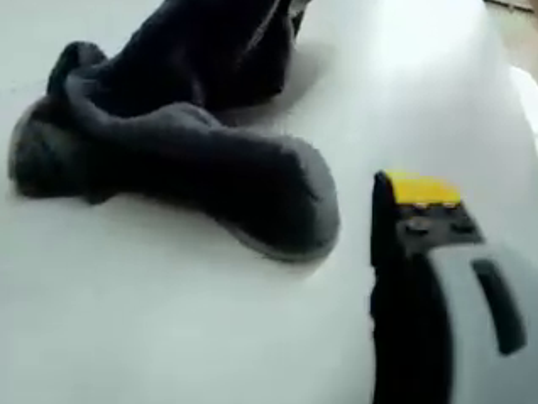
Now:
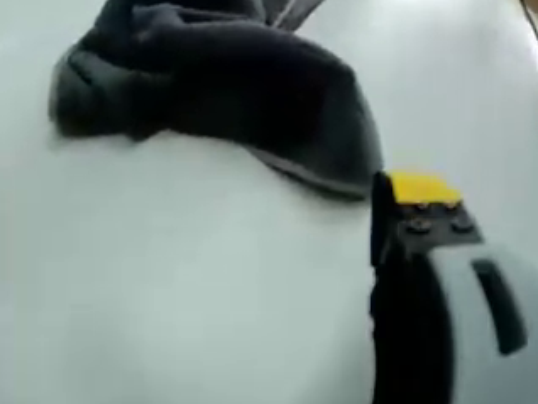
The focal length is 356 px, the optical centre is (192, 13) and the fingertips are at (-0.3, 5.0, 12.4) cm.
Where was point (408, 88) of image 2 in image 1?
[396, 137]
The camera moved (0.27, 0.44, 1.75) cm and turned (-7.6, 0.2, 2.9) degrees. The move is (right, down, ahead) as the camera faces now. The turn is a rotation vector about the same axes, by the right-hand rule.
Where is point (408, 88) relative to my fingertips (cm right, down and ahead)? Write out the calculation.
Match in image 1: (396, 137)
Lens distortion: too large to triangulate
Estimated depth ≈ 28.5 cm
Right of the camera ≈ 20.3 cm
Down from the camera ≈ 7.1 cm
From the fingertips = (right, down, depth) − fingertips = (20.3, 7.1, 28.5) − (-0.3, 5.0, 12.4) = (20.6, 2.1, 16.1) cm
Would the fingertips close on that exact spot? no
